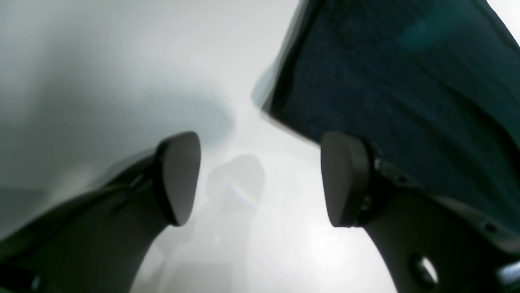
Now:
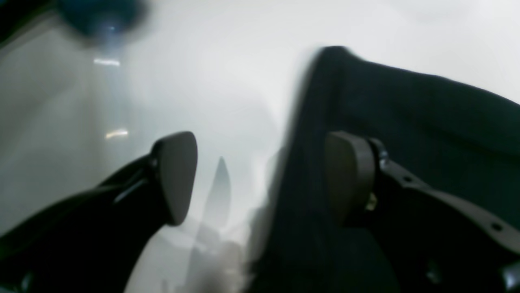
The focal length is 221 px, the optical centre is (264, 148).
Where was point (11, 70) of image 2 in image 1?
out of view
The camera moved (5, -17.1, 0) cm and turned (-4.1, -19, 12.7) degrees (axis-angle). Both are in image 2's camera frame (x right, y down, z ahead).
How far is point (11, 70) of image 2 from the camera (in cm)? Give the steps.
Same point in image 1: out of view, so can't triangulate
Depth by eye ≈ 17.2 cm
